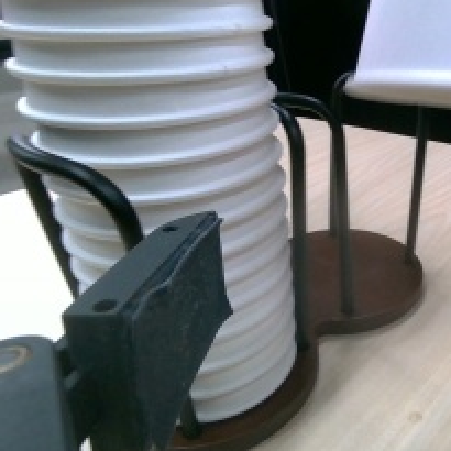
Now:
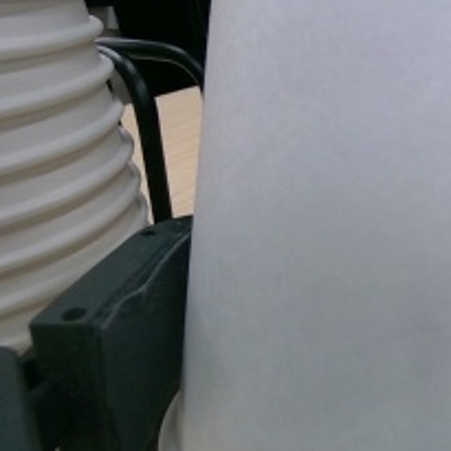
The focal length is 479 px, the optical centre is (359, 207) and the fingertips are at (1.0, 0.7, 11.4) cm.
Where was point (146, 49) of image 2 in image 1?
[293, 100]
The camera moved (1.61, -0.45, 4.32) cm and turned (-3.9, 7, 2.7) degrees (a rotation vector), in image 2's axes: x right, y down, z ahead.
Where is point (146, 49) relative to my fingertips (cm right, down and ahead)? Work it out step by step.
Same point in image 1: (293, 100)
Lens distortion: small
Without the rotation = (293, 100) rotated by (3.9, -7, -2.7) degrees = (224, 67)
Disparity in x = 224 - 146 = 78 px
Pixels from centre = 224 - 359 = -135 px
Depth = (focal length * move right - pixels from centre * move ahead) / disparity = (479 * 1.61 - (-135) * 4.32) / 78 = (771.19 - (-583.2)) / 78 = 1354.39 / 78 = 17.4 cm
Right of the camera = (x - centre x) * depth / focal length = (146 - 359) * 17.4 / 479 = -7.7 cm
Down from the camera = (y - centre y) * depth / focal length = (49 - 207) * 17.4 / 479 = -5.7 cm
From the fingertips = (right, down, depth) - fingertips = (-7.7, -5.7, 17.4) - (1.0, 0.7, 11.4) = (-8.7, -6.4, 6.0) cm
If I closed now, would that point be between the fingertips? no
